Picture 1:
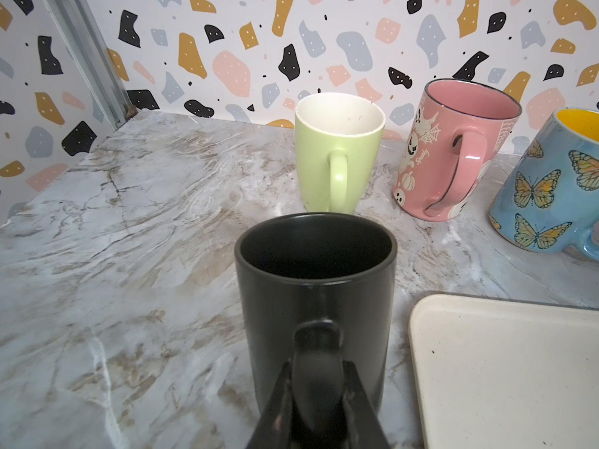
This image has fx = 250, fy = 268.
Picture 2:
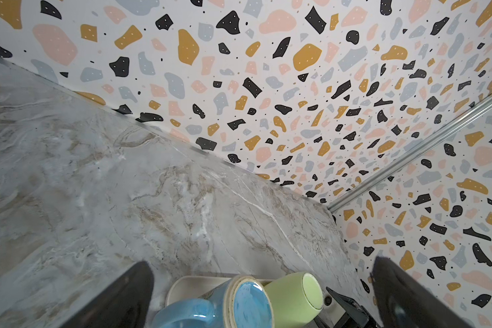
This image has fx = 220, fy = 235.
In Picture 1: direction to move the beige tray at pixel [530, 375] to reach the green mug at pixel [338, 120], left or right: left
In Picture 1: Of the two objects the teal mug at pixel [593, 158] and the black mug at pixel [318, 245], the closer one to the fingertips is the black mug.
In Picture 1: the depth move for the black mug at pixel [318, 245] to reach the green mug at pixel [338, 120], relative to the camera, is farther
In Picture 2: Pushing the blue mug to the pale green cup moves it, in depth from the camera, farther
